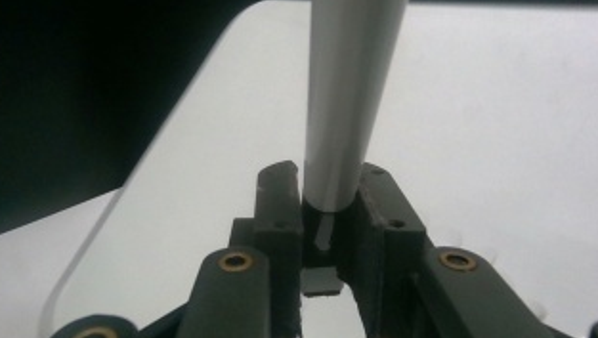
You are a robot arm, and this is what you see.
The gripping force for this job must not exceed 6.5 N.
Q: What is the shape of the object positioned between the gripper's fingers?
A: It is long and cylindrical, like a rod or tube.
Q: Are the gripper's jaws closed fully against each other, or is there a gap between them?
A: There is a gap between the gripper's jaws.
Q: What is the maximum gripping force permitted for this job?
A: The maximum permitted gripping force is 6.5 N.
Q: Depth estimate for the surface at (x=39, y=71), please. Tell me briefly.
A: It's 17.3 in away.
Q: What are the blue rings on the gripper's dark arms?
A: The rings are brass-coloured, not blue.
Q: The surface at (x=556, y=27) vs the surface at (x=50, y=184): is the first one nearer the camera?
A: Yes.
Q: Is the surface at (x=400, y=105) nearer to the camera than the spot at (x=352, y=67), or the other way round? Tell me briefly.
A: The closer one is the spot at (x=352, y=67).
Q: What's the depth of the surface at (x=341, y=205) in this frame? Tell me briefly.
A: 3.6 in from the camera.
